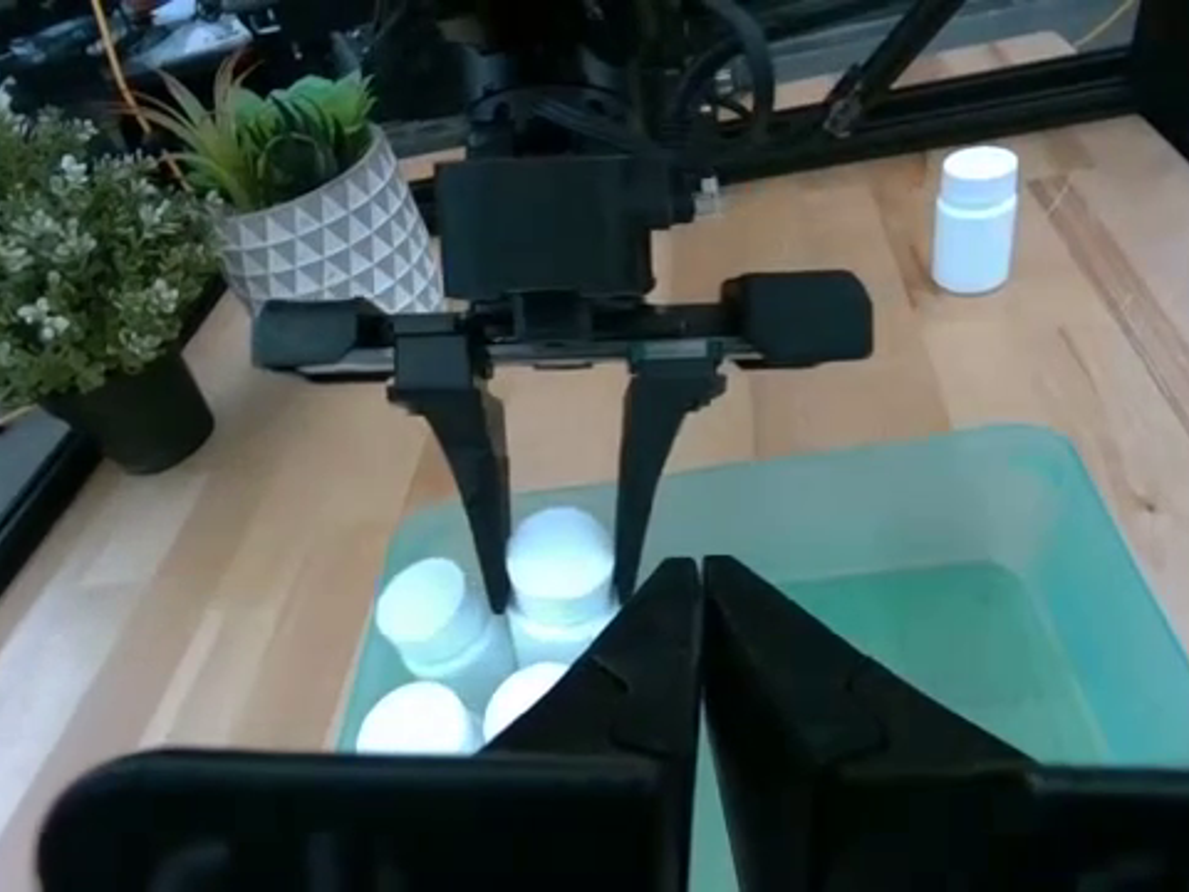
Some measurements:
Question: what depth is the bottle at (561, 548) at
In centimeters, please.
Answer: about 25.6 cm

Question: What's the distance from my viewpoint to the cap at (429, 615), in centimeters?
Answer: about 28.1 cm

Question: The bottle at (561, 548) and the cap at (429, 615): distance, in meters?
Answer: about 0.060 m

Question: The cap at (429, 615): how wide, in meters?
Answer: about 0.032 m

